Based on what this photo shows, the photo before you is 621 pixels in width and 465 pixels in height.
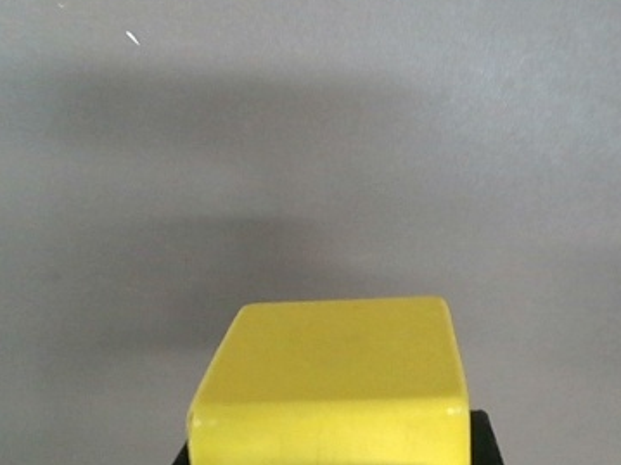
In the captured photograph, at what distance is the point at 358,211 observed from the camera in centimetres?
28.4

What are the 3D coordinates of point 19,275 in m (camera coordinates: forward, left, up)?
(0.302, 0.123, -0.018)

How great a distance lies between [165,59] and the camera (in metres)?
0.279

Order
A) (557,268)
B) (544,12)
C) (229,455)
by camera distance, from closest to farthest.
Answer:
1. (229,455)
2. (544,12)
3. (557,268)

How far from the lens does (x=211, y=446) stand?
0.401 feet

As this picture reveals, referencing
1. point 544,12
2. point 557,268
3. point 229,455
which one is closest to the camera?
point 229,455

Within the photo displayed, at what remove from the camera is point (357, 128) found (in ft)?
0.908

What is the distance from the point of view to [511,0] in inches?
10.25

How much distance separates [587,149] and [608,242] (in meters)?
0.042

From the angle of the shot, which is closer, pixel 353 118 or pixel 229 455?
pixel 229 455

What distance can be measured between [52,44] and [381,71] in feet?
0.441

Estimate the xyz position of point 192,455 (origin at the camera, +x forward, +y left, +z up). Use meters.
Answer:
(0.124, 0.020, -0.040)

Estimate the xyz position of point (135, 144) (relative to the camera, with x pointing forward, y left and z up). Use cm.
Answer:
(28.7, 7.2, 3.7)

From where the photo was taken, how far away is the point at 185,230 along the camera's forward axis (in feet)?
0.958

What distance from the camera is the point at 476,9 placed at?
0.262 metres

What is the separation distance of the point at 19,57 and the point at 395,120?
0.155m

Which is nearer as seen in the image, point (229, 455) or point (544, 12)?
point (229, 455)

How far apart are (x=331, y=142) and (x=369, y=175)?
21mm

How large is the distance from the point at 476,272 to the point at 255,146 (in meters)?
0.108

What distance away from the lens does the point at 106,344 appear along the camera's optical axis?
30.5 cm

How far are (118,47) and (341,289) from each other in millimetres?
136

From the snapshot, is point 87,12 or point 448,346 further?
point 87,12

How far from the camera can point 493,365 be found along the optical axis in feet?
0.956
